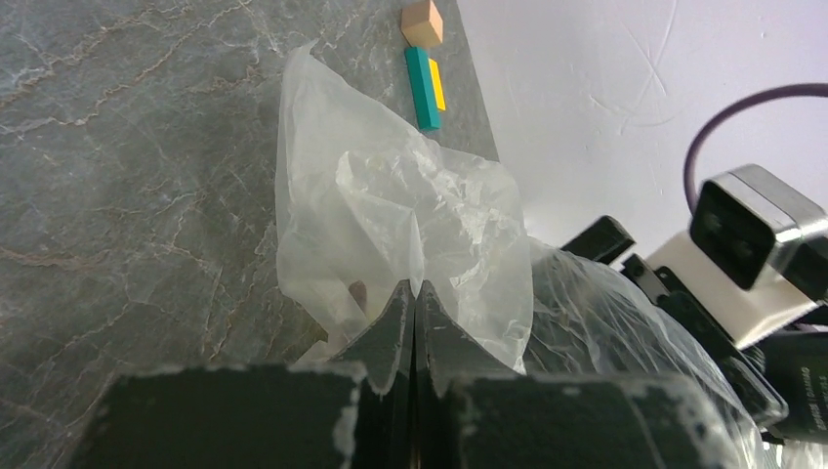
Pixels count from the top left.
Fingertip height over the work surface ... 8.9 centimeters.
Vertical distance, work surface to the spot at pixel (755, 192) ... 21.0 centimeters.
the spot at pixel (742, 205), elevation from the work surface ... 20.3 centimeters.
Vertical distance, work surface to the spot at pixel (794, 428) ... 22.1 centimeters.
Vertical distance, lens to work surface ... 15.5 centimeters.
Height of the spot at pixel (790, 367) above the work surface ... 22.5 centimeters.
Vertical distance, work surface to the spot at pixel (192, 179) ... 0.0 centimeters.
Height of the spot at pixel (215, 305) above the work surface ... 0.0 centimeters.
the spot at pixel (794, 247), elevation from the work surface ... 21.7 centimeters.
